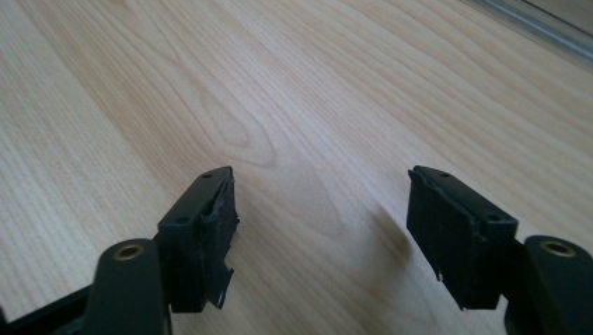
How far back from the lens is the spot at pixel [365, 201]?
11.6 cm
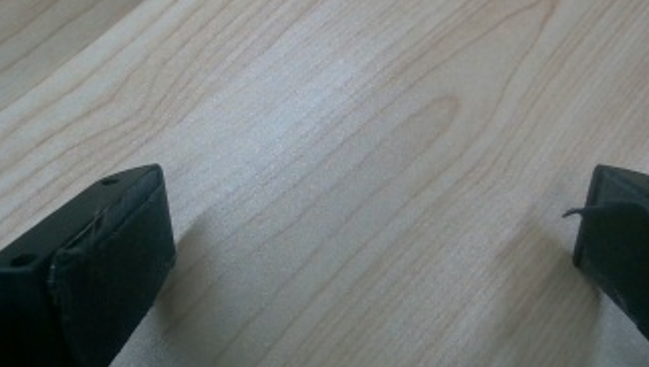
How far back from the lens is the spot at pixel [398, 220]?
10.0 cm
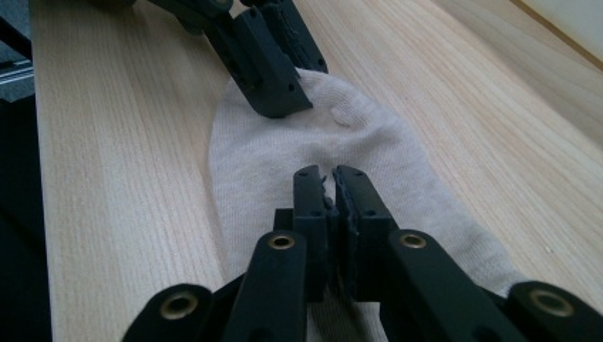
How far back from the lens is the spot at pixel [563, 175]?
12.5 cm
